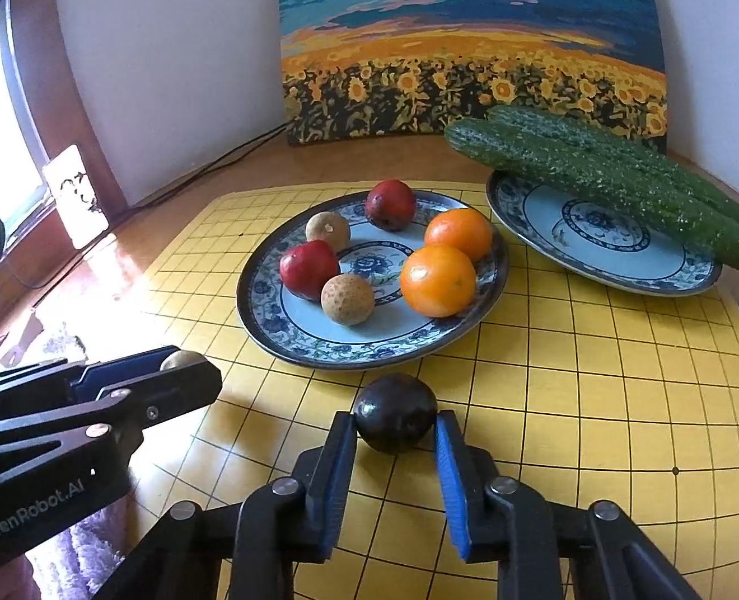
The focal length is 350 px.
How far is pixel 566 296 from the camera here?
0.158 meters

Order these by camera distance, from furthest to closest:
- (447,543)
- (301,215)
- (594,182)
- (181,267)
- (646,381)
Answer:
(181,267), (301,215), (594,182), (646,381), (447,543)

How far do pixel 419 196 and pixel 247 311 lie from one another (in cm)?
13.2

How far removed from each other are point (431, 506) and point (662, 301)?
16.7 cm

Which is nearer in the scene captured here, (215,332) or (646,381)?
(646,381)

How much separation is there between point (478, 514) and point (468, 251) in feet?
0.398

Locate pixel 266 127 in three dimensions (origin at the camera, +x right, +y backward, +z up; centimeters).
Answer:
(-16.3, -47.3, 27.0)

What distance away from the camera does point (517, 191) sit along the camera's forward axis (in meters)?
0.223

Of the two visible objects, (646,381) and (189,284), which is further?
(189,284)

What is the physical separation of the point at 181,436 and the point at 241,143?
1.558ft

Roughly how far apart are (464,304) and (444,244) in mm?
37

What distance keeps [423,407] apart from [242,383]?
93mm

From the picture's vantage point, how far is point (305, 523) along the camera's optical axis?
0.066 meters

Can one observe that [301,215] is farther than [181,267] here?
No

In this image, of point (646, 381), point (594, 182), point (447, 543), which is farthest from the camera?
point (594, 182)

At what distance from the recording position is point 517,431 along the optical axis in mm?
116

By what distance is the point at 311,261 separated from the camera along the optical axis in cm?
16.7

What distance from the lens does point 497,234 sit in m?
0.173

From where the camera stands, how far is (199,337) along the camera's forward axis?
0.612ft

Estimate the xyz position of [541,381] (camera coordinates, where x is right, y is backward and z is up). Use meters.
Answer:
(0.072, -0.128, -0.033)

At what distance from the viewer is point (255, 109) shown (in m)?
0.454

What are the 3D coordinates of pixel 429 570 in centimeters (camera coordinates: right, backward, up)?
(1.8, -8.6, -8.8)

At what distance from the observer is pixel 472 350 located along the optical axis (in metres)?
0.147
